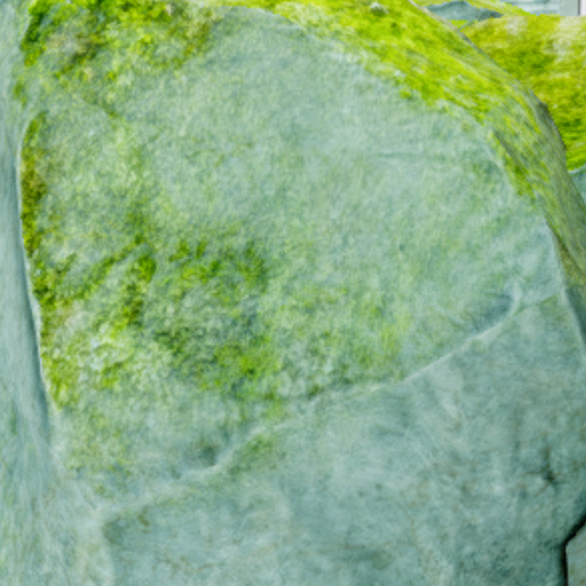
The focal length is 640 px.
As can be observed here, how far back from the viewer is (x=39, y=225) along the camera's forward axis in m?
1.46

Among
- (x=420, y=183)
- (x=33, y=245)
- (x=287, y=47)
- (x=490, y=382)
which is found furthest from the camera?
(x=287, y=47)

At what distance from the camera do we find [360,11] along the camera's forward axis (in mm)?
1669

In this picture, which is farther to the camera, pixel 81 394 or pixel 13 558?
pixel 13 558

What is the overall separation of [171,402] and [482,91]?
99 centimetres

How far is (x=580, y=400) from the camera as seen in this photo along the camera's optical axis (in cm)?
131

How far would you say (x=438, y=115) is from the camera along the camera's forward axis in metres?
1.38

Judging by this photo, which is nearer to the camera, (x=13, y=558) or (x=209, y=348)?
(x=209, y=348)

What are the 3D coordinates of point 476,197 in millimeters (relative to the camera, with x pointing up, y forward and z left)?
(201, 1295, -389)

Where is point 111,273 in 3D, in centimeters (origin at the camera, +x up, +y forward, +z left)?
(4, 142, 37)

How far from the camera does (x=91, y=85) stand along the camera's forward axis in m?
1.58

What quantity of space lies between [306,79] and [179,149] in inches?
13.4

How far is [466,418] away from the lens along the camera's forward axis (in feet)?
4.20

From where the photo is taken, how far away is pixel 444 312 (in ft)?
4.17

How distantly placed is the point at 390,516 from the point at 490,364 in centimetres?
37

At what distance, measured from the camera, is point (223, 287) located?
4.61ft

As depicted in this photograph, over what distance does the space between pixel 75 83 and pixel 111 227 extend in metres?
0.39

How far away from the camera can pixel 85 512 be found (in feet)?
4.22

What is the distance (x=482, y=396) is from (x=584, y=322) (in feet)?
0.88

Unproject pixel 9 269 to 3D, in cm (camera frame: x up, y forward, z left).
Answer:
(6, 154, 62)

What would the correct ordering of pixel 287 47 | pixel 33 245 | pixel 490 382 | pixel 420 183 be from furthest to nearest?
1. pixel 287 47
2. pixel 33 245
3. pixel 420 183
4. pixel 490 382

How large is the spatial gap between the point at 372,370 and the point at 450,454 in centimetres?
24

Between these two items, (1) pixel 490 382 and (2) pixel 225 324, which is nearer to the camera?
(1) pixel 490 382
